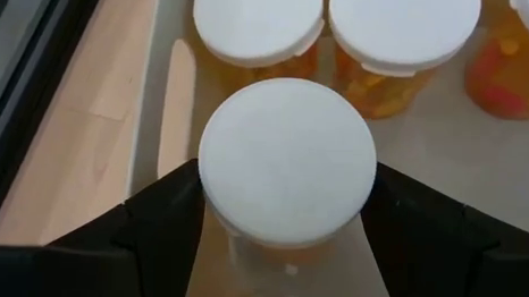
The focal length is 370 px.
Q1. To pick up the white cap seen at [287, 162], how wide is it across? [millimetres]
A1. 43 millimetres

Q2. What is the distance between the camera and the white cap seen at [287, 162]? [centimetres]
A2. 9.0 centimetres

